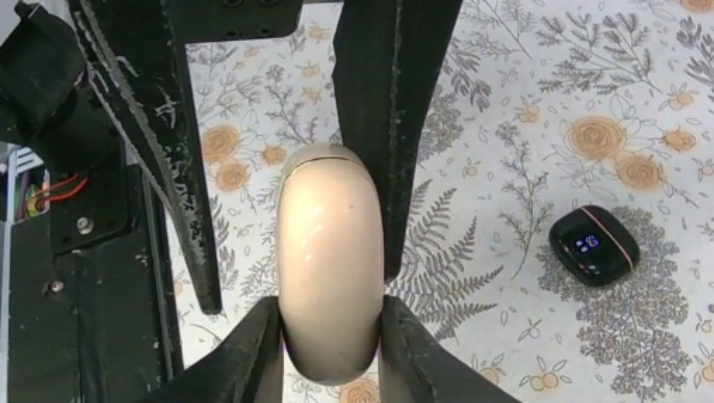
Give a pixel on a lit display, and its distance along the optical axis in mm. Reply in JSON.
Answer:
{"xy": [593, 242], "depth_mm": 389}

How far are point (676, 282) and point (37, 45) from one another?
462 millimetres

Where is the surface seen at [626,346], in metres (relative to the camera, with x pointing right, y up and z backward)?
(0.164, -0.089, -0.372)

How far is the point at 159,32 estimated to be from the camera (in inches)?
4.60

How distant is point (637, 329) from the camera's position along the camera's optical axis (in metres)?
0.376

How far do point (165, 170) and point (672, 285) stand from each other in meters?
0.357

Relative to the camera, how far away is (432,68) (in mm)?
136

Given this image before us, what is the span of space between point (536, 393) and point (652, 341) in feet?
0.255

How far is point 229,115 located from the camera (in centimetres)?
54.0

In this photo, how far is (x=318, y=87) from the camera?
53.6 centimetres

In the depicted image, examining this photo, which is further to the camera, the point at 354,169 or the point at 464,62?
the point at 464,62

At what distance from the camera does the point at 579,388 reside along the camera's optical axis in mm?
364

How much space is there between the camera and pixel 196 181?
0.131 metres

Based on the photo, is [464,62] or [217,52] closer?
[464,62]

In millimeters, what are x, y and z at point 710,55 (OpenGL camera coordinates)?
(267, 110, -474)

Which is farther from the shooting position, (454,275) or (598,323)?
(454,275)

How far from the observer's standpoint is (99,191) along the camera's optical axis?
0.509m

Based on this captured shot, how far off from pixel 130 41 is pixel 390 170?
0.205 ft
